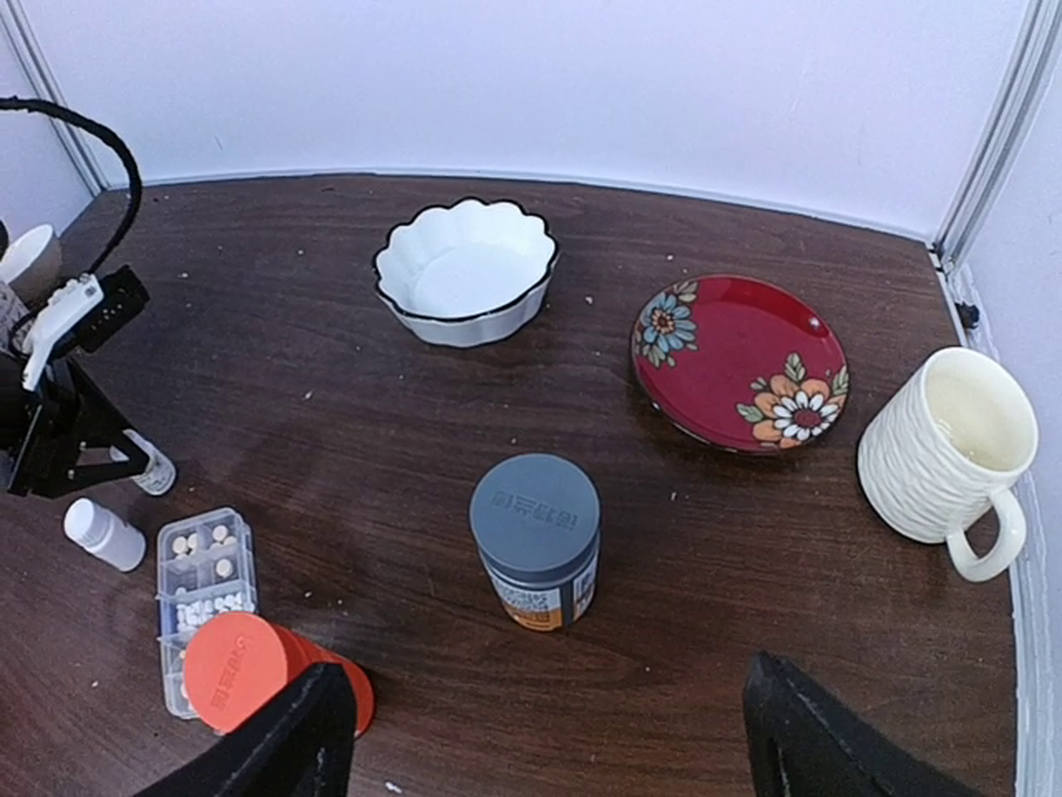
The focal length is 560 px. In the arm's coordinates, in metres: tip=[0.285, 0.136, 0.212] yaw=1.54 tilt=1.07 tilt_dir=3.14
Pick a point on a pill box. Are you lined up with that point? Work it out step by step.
Pill box: at (204, 563)
Going straight down, the gripper lands at: (568, 740)
Gap right in the picture ≈ -0.227 m
Gap up in the picture ≈ 0.089 m
Picture right, in the arm's axes = (cos(yaw), sin(yaw)) = (cos(1.54), sin(1.54)) = (0.031, 1.000)
Picture up, in the arm's axes = (-sin(yaw), cos(yaw)) = (-1.000, 0.031)
Move = gap right · picture right + gap up · picture up = -0.227 · (0.031, 1.000) + 0.089 · (-1.000, 0.031) = (-0.096, -0.224) m
Target = tip + move = (0.285, 0.136) + (-0.096, -0.224) = (0.189, -0.088) m
Distance to move = √((-0.096)² + (-0.224)²) = 0.244 m
Lined up (within 0.02 m)? 0.244 ≥ 0.02, so no
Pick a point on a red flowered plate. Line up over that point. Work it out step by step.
Red flowered plate: at (739, 361)
Going straight down, the gripper lands at: (568, 740)
Gap right in the picture ≈ 0.130 m
Gap up in the picture ≈ 0.238 m
Picture right, in the arm's axes = (cos(yaw), sin(yaw)) = (cos(1.54), sin(1.54)) = (0.031, 1.000)
Picture up, in the arm's axes = (-sin(yaw), cos(yaw)) = (-1.000, 0.031)
Move = gap right · picture right + gap up · picture up = 0.130 · (0.031, 1.000) + 0.238 · (-1.000, 0.031) = (-0.234, 0.137) m
Target = tip + move = (0.285, 0.136) + (-0.234, 0.137) = (0.051, 0.273) m
Distance to move = √((-0.234)² + 0.137²) = 0.271 m
Lined up before the move (within 0.02 m)? 0.271 ≥ 0.02, so no
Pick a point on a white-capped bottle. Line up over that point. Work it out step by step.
White-capped bottle: at (93, 527)
Going straight down, the gripper lands at: (568, 740)
Gap right in the picture ≈ -0.295 m
Gap up in the picture ≈ 0.090 m
Picture right, in the arm's axes = (cos(yaw), sin(yaw)) = (cos(1.54), sin(1.54)) = (0.031, 1.000)
Picture up, in the arm's axes = (-sin(yaw), cos(yaw)) = (-1.000, 0.031)
Move = gap right · picture right + gap up · picture up = -0.295 · (0.031, 1.000) + 0.090 · (-1.000, 0.031) = (-0.099, -0.292) m
Target = tip + move = (0.285, 0.136) + (-0.099, -0.292) = (0.186, -0.156) m
Distance to move = √((-0.099)² + (-0.292)²) = 0.308 m
Lined up before the move (within 0.02 m)? 0.308 ≥ 0.02, so no
